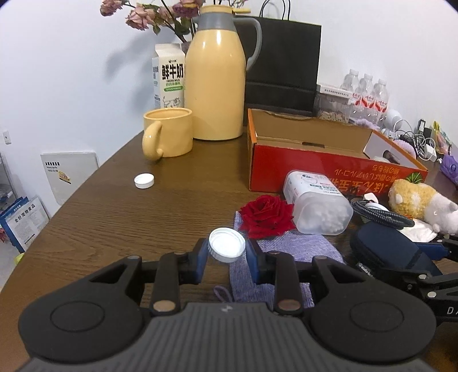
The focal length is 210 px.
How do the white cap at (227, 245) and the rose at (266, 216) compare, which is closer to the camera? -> the white cap
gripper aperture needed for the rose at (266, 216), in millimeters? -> roughly 52 millimeters
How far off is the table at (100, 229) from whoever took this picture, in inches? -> roughly 8.8 inches
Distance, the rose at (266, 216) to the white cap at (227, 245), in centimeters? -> roughly 7.3 centimeters
